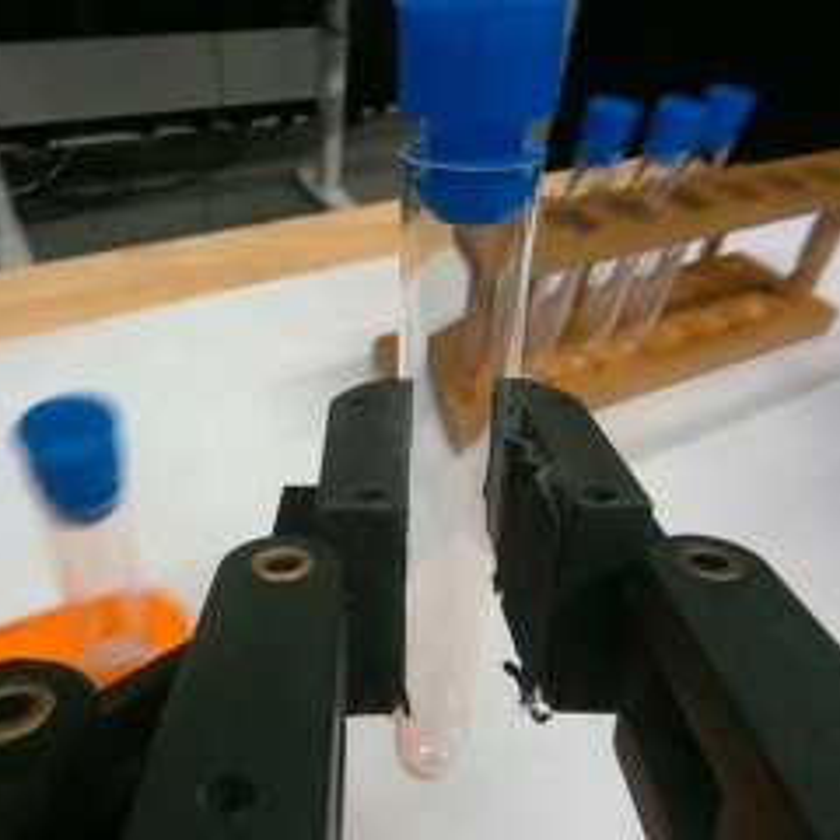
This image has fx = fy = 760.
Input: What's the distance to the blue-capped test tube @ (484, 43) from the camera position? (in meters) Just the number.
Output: 0.060
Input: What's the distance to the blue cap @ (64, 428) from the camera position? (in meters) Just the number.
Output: 0.126
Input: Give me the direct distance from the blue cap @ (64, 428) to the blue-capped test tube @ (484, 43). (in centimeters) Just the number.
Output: 9.4
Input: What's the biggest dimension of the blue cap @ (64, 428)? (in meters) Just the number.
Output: 0.021
